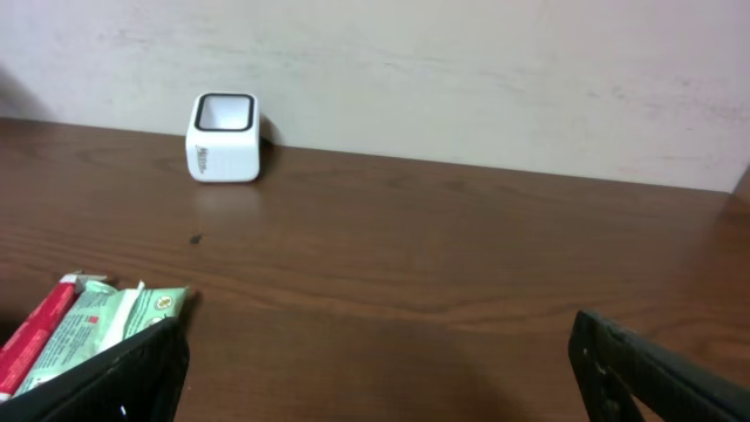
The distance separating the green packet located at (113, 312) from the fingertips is 25.6 centimeters.
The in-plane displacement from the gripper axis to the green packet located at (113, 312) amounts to 18.5 centimeters left and 10.7 centimeters down.
